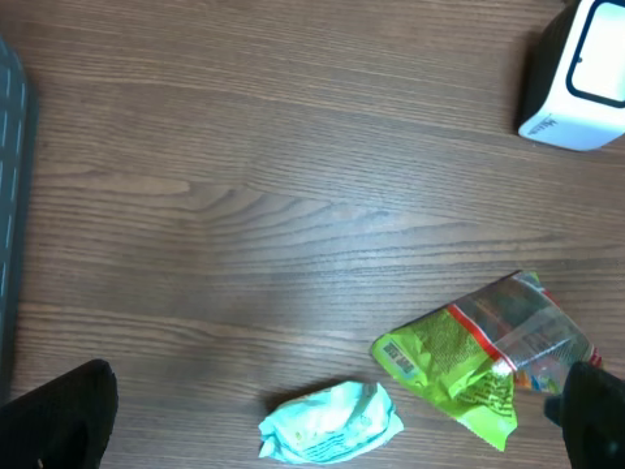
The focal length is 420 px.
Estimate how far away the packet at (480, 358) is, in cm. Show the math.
Actual span ≈ 15.6 cm
Opposite edges: (431, 403), (549, 297)
Span in the image = √((549 - 431)² + (403 - 297)²) = 159 px
Distance from the camera = focal length × actual span / span in the image = 420 × 15.6 / 159 = 41.2 cm
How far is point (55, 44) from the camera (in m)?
0.378
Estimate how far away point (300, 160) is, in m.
0.402
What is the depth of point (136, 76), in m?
0.386
